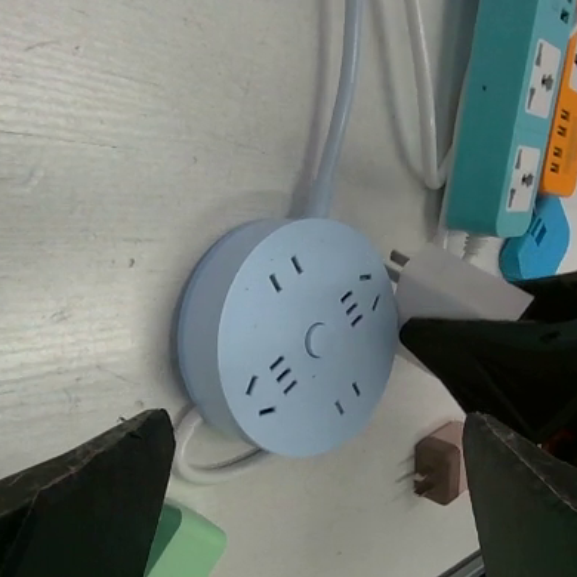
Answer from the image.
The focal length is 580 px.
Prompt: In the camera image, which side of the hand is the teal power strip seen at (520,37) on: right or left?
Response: right

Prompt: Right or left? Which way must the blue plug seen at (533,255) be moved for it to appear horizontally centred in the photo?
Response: left

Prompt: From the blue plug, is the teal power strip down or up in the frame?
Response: up

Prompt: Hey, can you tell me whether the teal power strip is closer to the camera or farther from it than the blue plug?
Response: closer

